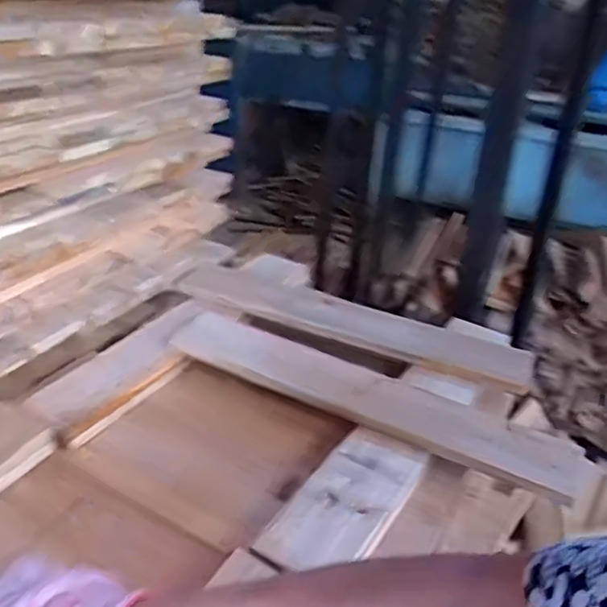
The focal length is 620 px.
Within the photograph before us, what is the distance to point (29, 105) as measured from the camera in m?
0.675

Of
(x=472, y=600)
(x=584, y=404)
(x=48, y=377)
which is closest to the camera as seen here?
(x=472, y=600)

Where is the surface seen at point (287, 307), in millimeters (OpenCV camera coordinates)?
(-22, 5, 880)

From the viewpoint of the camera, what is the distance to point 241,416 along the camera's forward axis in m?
0.740

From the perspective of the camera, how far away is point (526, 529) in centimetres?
133.5

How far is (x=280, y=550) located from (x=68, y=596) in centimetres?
20.9

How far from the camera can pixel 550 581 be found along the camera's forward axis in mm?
313

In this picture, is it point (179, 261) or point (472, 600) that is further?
point (179, 261)

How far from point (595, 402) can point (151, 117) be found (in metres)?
1.539

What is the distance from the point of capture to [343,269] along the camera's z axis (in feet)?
8.406

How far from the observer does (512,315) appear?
1.899m

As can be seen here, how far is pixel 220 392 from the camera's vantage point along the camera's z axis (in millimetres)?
762

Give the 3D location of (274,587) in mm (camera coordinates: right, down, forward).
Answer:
(-17, 172, 378)

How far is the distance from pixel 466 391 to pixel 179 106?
1.814ft

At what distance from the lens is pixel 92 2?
2.375 ft

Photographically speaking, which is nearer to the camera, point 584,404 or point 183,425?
point 183,425

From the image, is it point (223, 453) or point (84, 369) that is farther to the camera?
point (84, 369)

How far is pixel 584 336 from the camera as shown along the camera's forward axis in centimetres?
177.4

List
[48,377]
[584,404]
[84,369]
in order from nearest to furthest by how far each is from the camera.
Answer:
[84,369] → [48,377] → [584,404]

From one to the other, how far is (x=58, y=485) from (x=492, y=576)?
45.3 cm

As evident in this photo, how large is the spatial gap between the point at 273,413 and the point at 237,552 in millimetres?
223

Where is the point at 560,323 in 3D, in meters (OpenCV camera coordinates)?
(0.729, 0.056, 1.768)

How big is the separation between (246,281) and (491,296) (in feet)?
3.857
